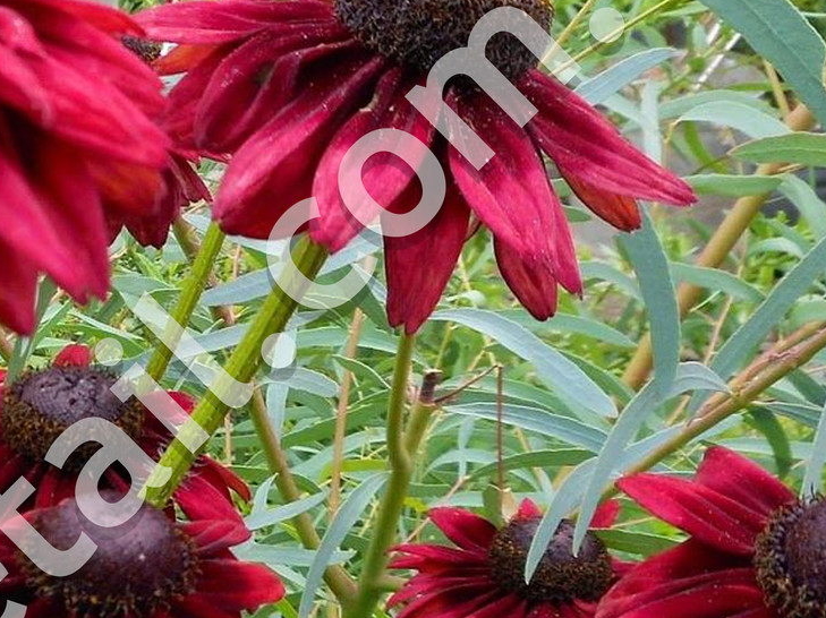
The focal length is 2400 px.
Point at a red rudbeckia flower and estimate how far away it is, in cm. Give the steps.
Position in the image: (363, 89)
Edge pixels: (145, 19), (684, 203)
Apparent size = √((684 − 145)² + (203 − 19)²) = 570 px
Actual size ≈ 5.9 cm
Distance from the camera = focal length × actual size ÷ apparent size = 2400 × 5.9 ÷ 570 = 24.8 cm
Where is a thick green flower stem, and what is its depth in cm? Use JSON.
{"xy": [379, 546], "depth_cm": 32.4}
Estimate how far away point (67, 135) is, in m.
0.197
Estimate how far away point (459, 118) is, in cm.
24.6
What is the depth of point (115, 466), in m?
0.313
